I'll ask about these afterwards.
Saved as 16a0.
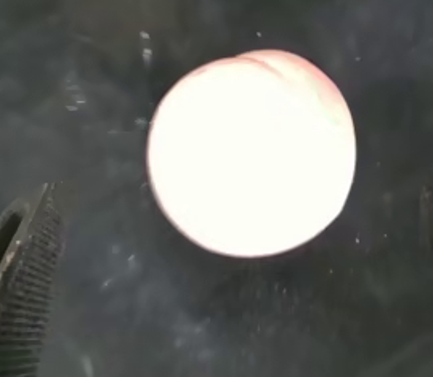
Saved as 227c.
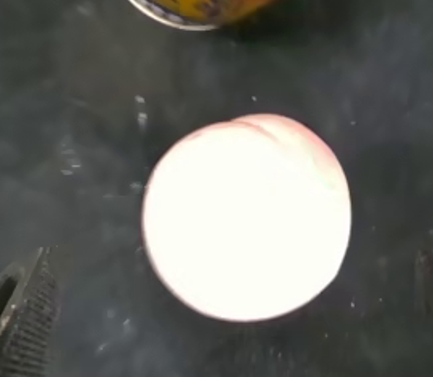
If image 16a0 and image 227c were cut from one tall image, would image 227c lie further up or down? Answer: up
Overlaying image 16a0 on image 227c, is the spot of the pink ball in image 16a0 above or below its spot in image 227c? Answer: above
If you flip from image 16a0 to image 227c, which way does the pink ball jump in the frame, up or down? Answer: down
